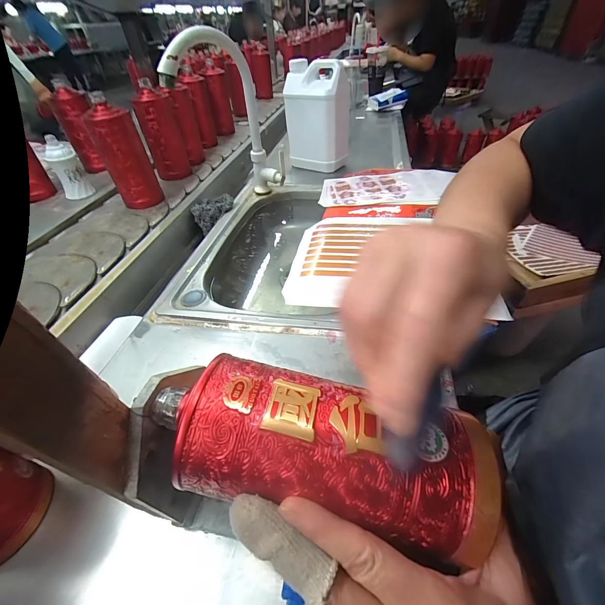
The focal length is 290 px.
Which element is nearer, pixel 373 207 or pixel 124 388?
pixel 124 388

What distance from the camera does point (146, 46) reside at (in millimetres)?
809

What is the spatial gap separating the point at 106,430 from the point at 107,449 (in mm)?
11

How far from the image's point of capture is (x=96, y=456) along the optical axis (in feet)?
0.537

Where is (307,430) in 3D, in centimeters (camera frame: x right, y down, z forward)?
(0.3, 6.9, 15.9)

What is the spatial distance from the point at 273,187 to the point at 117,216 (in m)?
0.357

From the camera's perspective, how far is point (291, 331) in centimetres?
39.3

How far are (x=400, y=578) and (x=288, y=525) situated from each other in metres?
0.056

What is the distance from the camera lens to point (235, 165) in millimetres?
852

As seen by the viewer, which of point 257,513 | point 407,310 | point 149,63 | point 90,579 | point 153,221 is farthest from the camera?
point 149,63

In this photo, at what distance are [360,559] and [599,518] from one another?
0.117 meters

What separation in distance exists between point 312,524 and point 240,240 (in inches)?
21.70

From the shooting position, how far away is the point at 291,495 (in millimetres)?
153

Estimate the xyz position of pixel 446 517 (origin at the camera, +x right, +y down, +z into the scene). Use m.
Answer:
(0.073, 0.109, 0.148)

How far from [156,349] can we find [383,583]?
0.361 m

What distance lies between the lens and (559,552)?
6.17 inches

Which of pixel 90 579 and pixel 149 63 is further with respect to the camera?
pixel 149 63

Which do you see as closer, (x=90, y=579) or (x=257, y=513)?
(x=257, y=513)

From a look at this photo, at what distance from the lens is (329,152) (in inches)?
36.66

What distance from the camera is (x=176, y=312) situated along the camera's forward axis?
43.5 centimetres

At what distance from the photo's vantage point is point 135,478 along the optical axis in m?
0.186

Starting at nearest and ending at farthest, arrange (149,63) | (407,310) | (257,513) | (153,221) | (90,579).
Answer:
(407,310)
(257,513)
(90,579)
(153,221)
(149,63)

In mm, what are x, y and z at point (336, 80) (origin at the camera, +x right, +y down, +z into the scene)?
(78, -516, 681)
